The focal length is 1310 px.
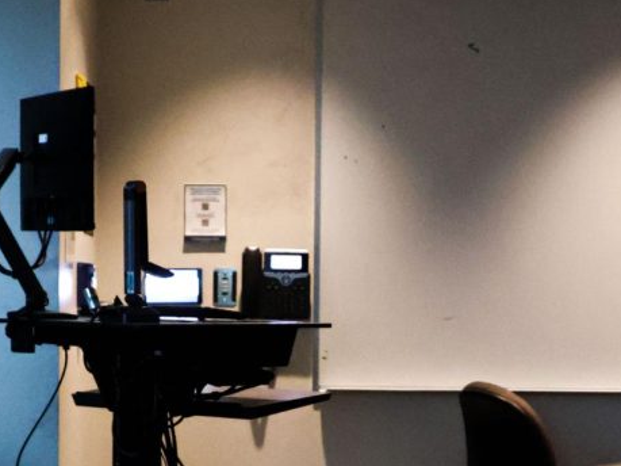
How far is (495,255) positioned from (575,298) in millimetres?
317

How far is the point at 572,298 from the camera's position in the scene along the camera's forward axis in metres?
4.55

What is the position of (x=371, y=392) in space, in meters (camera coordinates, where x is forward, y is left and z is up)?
(4.54, -0.21, -0.55)

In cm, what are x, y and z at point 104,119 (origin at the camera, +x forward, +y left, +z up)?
(463, 72, 39)

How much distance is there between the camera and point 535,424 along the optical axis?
400 centimetres

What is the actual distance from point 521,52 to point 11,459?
2.24 metres

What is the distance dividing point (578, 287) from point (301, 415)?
1062 mm

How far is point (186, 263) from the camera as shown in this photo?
4606 millimetres

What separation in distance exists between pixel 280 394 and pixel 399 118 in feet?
5.21

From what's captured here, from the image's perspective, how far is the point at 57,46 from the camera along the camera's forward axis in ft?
12.0

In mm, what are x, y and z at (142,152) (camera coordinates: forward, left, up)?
(4616, 584, 277)

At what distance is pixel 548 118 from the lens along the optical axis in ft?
15.1

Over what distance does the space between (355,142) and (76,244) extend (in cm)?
106

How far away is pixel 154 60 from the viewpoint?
463cm

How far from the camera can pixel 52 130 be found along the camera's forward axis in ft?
10.0

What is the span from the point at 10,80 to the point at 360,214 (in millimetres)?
1402

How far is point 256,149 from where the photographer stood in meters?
4.63

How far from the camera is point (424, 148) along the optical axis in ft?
15.1
